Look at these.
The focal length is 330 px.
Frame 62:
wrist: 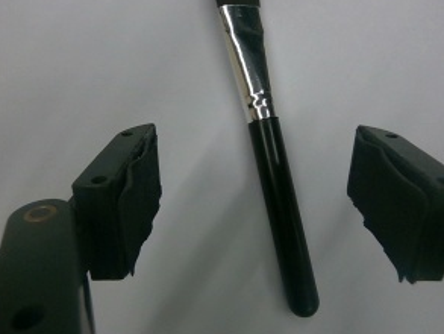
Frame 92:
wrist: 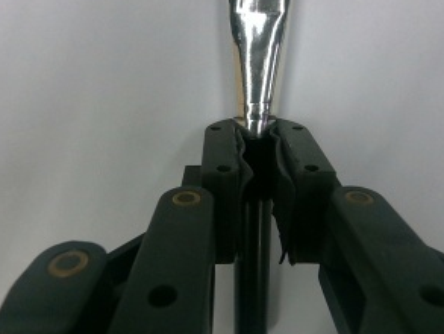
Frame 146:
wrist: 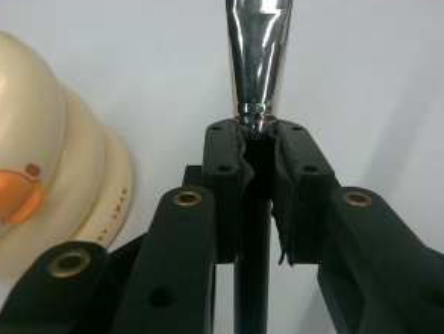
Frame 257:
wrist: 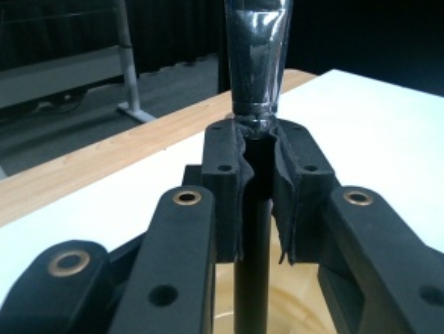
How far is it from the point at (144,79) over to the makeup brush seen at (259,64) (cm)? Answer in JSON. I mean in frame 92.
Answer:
{"estimate_cm": 3.8}
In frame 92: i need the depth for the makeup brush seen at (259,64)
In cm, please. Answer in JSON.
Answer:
{"estimate_cm": 8.4}
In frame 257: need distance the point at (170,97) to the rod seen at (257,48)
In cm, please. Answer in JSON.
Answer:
{"estimate_cm": 220.8}
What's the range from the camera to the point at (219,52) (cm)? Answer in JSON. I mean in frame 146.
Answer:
{"estimate_cm": 23.2}
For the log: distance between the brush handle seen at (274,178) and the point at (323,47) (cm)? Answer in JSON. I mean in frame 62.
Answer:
{"estimate_cm": 5.9}
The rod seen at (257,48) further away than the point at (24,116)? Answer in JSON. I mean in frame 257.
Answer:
{"estimate": false}
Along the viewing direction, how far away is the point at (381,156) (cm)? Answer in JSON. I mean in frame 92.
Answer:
{"estimate_cm": 10.4}
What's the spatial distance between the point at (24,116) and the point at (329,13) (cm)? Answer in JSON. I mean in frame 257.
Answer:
{"estimate_cm": 183.1}
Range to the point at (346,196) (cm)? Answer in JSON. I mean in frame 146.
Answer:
{"estimate_cm": 7.6}
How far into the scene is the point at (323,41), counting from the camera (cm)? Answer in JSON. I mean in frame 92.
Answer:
{"estimate_cm": 9.6}
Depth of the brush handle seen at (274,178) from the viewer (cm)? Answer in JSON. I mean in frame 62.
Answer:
{"estimate_cm": 12.3}
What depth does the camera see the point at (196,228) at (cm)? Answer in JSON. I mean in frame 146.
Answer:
{"estimate_cm": 6.6}
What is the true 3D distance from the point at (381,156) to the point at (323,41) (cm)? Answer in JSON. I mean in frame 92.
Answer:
{"estimate_cm": 4.1}
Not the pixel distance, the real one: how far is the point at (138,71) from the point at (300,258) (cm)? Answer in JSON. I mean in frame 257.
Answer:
{"estimate_cm": 252.2}
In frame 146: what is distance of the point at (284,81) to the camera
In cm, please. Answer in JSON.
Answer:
{"estimate_cm": 21.2}
